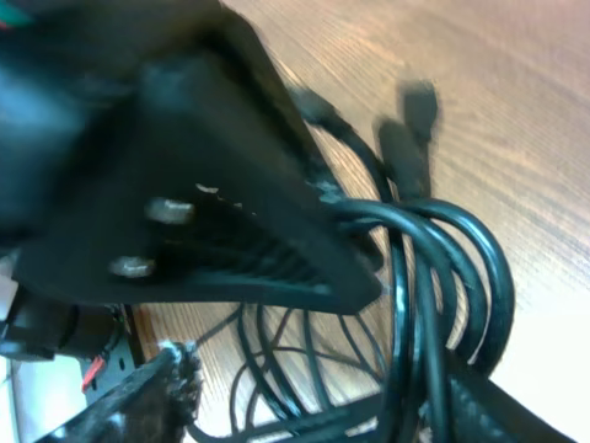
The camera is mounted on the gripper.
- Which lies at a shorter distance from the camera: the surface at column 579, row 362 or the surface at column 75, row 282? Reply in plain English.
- Pretty sure it's the surface at column 75, row 282.
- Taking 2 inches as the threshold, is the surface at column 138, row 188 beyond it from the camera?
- Yes
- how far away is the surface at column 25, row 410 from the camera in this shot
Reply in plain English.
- Close to 60.8 inches.
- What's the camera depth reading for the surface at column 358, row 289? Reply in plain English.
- The depth is 4.1 inches.
